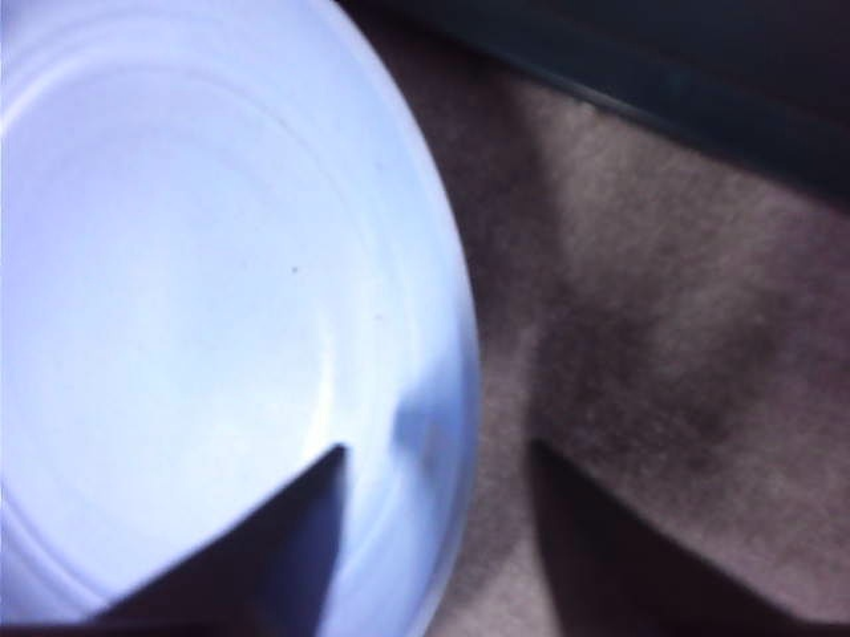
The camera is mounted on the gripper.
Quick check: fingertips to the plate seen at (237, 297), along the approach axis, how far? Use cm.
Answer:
3.2 cm
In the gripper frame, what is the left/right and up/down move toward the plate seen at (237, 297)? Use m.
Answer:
Left 0.049 m; up 0.024 m
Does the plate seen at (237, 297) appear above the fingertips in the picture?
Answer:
Yes
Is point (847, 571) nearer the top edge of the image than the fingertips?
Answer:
No
